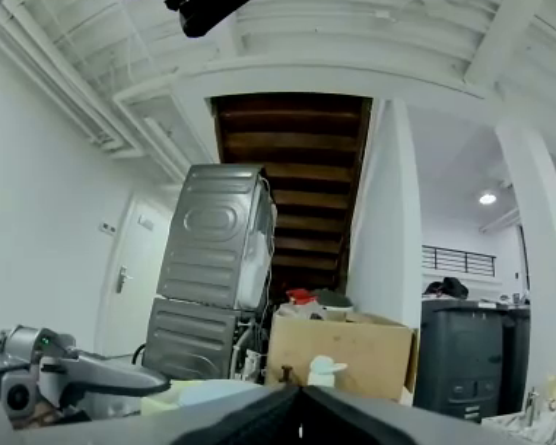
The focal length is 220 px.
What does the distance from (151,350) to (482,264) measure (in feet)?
21.487

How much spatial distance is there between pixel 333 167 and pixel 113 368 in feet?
7.482

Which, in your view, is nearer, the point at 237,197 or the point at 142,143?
the point at 237,197

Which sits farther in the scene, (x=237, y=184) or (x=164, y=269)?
(x=237, y=184)

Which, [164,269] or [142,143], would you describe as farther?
[142,143]

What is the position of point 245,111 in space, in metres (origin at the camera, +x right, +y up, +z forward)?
(-0.293, 1.011, 1.991)

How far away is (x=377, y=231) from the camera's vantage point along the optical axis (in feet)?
5.498

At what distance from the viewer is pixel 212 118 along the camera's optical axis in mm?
2032

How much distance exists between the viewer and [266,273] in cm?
147.6

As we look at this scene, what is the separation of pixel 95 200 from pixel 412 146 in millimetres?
3106

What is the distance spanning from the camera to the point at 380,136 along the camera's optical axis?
6.180 ft

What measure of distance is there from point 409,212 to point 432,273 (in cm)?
430.6

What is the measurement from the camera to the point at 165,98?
199.2 centimetres

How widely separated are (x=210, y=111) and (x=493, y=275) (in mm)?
6563

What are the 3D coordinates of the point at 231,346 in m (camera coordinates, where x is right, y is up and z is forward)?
(-0.254, -0.628, 1.008)

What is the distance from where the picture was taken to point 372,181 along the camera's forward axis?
6.705 ft

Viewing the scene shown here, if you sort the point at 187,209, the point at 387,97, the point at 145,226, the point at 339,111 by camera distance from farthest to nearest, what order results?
the point at 145,226
the point at 339,111
the point at 387,97
the point at 187,209

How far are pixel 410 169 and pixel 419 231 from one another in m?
0.412

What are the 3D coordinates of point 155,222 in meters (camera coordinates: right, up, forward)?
(-1.870, 0.060, 3.224)

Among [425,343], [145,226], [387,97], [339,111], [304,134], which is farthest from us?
[145,226]

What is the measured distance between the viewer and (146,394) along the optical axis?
0.424 ft

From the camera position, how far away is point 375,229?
5.618ft

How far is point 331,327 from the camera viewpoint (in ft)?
2.378
